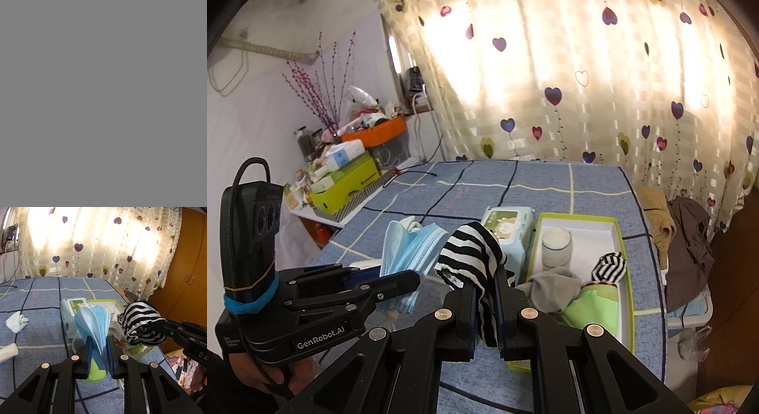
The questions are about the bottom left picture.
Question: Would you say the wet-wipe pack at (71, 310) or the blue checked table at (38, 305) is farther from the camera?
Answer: From the camera's viewpoint, the farther of the wet-wipe pack at (71, 310) and the blue checked table at (38, 305) is the blue checked table.

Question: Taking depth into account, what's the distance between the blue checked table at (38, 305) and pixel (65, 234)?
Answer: Taking depth into account, the blue checked table at (38, 305) and pixel (65, 234) are 48.3 centimeters apart.

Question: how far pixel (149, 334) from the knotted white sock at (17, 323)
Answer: As the crow flies, pixel (149, 334) to the knotted white sock at (17, 323) is 32.7 centimeters.

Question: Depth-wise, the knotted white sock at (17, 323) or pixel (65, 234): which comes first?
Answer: Comparing the knotted white sock at (17, 323) with pixel (65, 234), the nearer to the camera is the knotted white sock at (17, 323).

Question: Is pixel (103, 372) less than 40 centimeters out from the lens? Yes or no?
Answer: Yes.

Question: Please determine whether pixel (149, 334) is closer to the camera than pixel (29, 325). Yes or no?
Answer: Yes.

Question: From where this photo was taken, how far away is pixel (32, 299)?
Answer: The depth of pixel (32, 299) is 34.3 centimeters.

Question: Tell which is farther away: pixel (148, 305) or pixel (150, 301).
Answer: Between pixel (148, 305) and pixel (150, 301), the more distant from the lens is pixel (150, 301).

